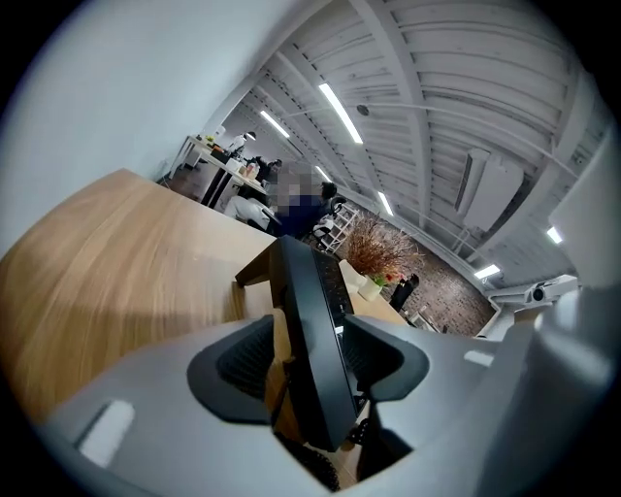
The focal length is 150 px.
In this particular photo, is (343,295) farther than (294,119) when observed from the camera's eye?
No

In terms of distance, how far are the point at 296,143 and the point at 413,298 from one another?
645.2 centimetres

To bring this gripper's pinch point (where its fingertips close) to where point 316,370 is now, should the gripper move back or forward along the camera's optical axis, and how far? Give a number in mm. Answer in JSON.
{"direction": "back", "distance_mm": 22}

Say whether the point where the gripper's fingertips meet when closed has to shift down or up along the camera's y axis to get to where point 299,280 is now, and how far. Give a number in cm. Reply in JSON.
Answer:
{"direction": "up", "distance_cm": 2.3}

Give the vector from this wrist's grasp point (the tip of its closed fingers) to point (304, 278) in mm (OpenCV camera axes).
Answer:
(-13, -23, 23)

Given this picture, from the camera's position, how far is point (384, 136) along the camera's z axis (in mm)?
2333

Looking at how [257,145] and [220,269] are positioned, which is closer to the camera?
[220,269]

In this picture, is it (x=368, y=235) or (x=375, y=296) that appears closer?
(x=368, y=235)

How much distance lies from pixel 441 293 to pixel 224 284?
5091mm

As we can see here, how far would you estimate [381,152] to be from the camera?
2886 millimetres

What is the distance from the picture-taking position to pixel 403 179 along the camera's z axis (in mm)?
3119

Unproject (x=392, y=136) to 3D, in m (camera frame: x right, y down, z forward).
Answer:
(1.580, -2.078, 2.180)

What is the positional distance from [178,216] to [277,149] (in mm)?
5998

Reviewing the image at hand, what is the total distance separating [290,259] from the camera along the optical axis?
0.131 m

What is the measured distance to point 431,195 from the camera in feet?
8.844

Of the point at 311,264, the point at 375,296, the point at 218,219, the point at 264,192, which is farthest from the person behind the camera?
the point at 264,192

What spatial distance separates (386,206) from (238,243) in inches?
178.27

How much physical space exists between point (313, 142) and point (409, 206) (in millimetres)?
3513

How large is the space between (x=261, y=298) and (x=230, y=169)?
1.416m

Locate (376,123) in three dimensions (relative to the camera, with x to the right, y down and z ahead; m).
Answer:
(1.283, -2.314, 2.156)

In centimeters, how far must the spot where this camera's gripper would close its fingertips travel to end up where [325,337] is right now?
2.6

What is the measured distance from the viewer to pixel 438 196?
252.7 cm

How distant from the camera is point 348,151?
12.576 ft

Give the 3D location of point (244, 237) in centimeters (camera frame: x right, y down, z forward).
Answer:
(-14.2, -1.8, 30.3)

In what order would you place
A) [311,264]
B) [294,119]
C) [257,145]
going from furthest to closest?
[257,145]
[294,119]
[311,264]

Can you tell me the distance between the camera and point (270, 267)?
0.140 meters

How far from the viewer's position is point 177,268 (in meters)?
0.131
